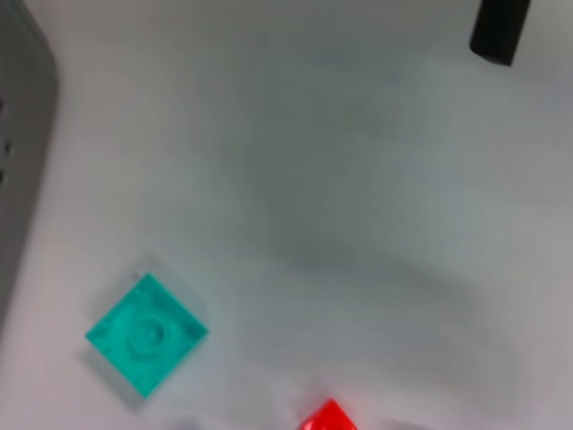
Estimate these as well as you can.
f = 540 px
**does pixel x=106, y=165 sit further than 40 cm away from the lens
(Y/N)**
N

**From the camera, how far is pixel x=240, y=266? [centimeters]**
21.5 cm

**What's the depth to pixel x=169, y=402? [centimeters]**
20.3 cm

**Find the distance between pixel x=240, y=266 and pixel x=567, y=189. [centimeters]**
13.6 cm

**Can you tell how far pixel x=567, y=189 is from the camera? [centimeters]**
22.4 cm

**Distance of pixel x=345, y=232 from the lens? [centimeters]**
21.9 cm

**How far into the scene is pixel x=122, y=52, counting from the camera? [centimeters]**
23.5 cm

